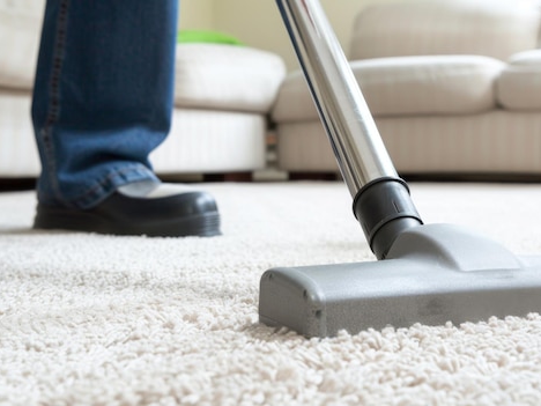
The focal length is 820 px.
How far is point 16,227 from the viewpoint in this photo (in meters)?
1.14

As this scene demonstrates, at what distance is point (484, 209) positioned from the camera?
144cm

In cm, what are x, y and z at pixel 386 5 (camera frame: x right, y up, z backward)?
(49, 83, -342)

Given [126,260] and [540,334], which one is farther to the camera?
[126,260]

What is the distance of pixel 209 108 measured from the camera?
9.07ft

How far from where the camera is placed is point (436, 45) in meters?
3.20

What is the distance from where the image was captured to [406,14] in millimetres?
3310

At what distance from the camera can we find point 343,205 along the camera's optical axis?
1600mm

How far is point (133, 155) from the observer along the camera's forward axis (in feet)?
3.42

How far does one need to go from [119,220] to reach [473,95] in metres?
1.78

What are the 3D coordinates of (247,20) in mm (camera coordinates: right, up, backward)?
(-111, 900, -4019)

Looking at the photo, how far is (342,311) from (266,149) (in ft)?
9.04

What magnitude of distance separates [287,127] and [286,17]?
2367 millimetres

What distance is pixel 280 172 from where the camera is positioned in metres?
3.37

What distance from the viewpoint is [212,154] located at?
2752 mm

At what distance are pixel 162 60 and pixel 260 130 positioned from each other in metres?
2.00

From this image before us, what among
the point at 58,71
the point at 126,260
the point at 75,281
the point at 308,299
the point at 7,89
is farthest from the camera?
the point at 7,89

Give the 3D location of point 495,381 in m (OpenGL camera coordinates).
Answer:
(0.09, -0.07, -0.34)

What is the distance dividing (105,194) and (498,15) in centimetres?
249

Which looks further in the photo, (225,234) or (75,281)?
(225,234)

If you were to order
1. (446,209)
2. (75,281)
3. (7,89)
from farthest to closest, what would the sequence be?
1. (7,89)
2. (446,209)
3. (75,281)

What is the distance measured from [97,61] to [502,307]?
2.29 ft

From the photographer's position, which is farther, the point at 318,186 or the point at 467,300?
the point at 318,186
